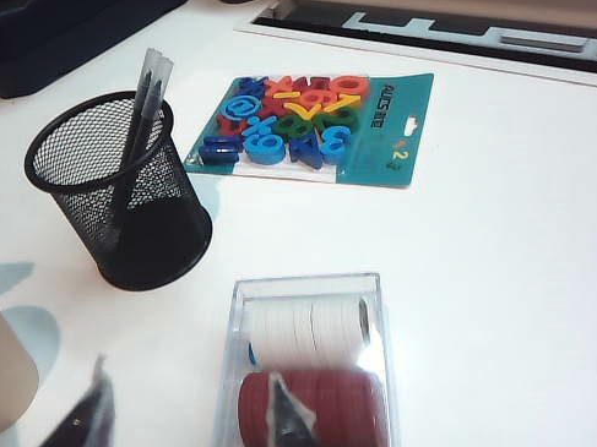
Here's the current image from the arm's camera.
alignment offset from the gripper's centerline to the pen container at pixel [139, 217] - Left 5.4 cm, down 11.1 cm.
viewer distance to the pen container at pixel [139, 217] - 32.6 cm.
